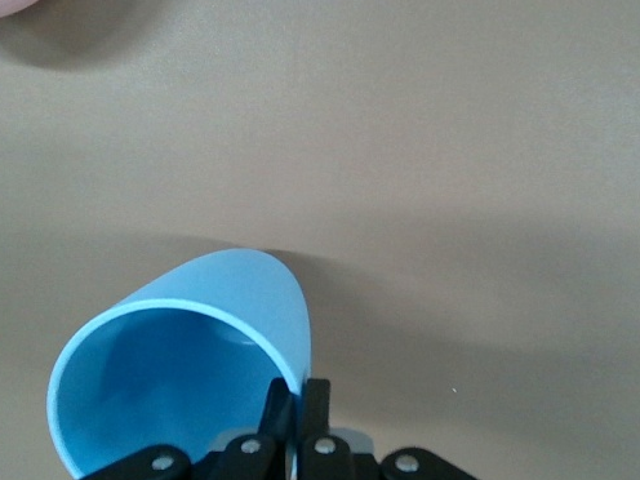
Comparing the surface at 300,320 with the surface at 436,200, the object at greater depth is the surface at 436,200.
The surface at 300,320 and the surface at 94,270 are 14.3cm apart.
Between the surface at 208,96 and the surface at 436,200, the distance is 12.6cm.
